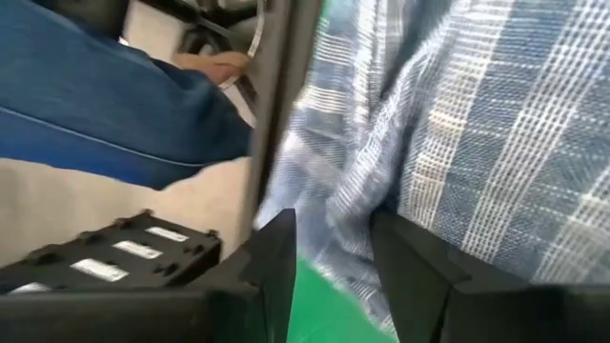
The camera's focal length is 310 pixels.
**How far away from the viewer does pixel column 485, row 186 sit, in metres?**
0.077 metres

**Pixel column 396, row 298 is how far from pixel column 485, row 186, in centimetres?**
3.9 centimetres

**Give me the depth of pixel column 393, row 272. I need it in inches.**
3.4 inches

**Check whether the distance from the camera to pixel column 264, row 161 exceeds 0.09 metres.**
yes

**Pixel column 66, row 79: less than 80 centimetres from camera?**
yes

